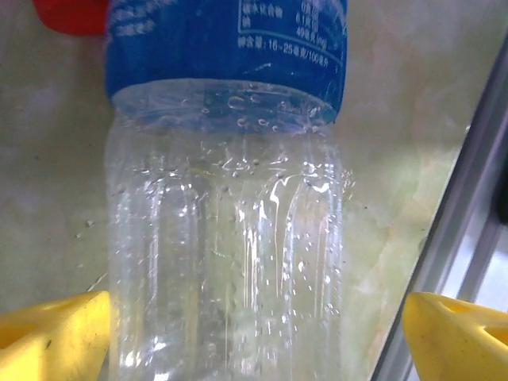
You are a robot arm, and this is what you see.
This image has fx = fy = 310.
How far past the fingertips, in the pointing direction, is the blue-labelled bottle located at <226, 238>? Around 2.2 centimetres forward.
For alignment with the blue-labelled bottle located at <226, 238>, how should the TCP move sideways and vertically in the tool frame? I'd say 1.1 centimetres left and 0.2 centimetres up.
